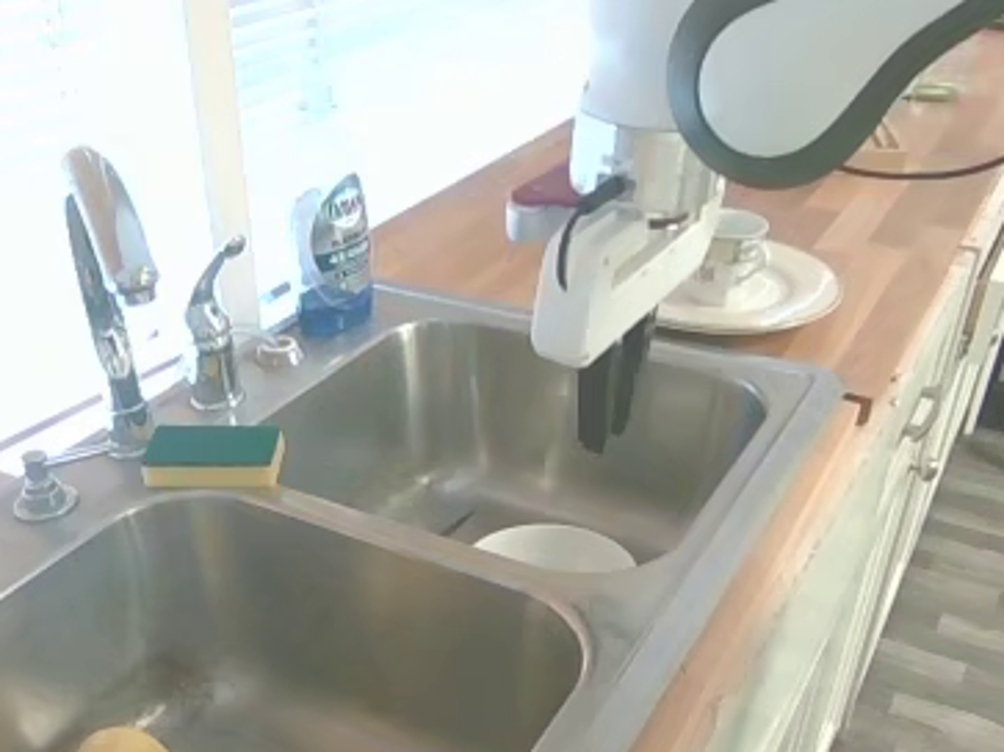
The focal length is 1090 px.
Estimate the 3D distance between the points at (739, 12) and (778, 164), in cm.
6.9
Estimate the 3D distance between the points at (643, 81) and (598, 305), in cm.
12.2
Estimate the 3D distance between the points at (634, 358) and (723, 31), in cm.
28.3
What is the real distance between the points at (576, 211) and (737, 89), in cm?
12.4
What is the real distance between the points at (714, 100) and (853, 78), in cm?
5.9
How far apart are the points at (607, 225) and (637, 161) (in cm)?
3.9
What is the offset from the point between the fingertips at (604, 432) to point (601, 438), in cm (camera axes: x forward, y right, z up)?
-3.2, -0.7, -0.6
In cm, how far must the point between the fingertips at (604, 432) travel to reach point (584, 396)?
5.5
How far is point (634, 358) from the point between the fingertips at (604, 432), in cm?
5.6
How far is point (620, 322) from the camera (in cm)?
66.3
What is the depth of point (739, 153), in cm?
50.8
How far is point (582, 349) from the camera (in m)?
0.628
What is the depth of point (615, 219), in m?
0.628
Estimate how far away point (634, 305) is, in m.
0.674
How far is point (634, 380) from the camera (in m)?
0.755
